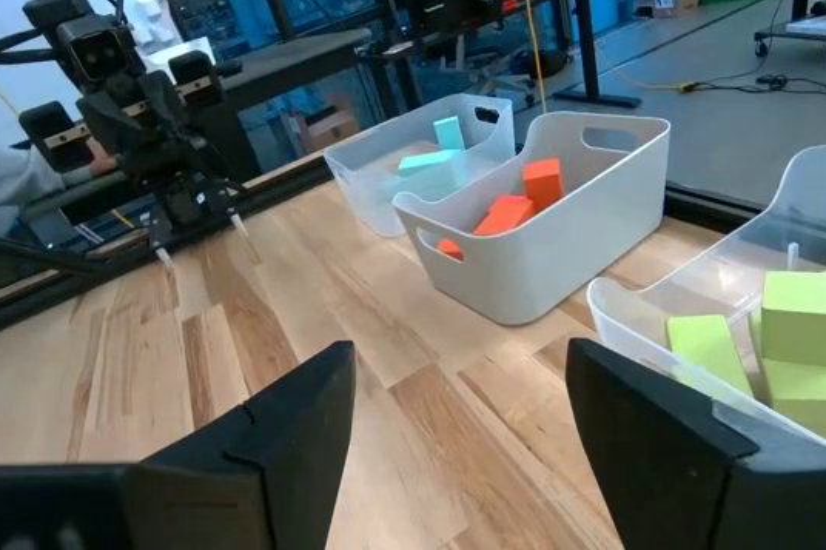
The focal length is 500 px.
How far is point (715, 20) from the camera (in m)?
4.275
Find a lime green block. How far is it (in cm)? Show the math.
Pixel: (805, 305)
Edge pixels: (799, 363), (807, 272)
Span in pixels = sqrt((807 - 799)^2 + (363 - 272)^2) = 91 px
Real span: about 4.2 cm
Depth = focal length * real span / span in pixels = 500 * 4.2 / 91 = 23.1 cm
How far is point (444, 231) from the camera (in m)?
0.351
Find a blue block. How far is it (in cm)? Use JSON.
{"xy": [446, 127], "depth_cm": 61.5}
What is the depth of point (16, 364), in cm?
54.7
